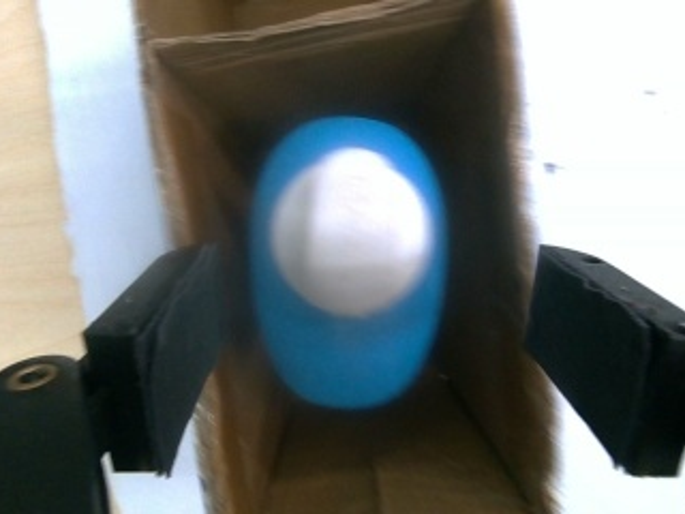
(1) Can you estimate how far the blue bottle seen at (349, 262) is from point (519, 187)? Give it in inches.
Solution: 2.4 in.
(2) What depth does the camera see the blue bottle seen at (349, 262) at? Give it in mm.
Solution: 92 mm.
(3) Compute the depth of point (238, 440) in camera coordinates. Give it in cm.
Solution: 14.9 cm.
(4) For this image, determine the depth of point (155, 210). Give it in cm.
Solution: 29.6 cm.
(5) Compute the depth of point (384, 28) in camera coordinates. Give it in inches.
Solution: 5.3 in.
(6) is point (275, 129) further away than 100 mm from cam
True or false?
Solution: True.
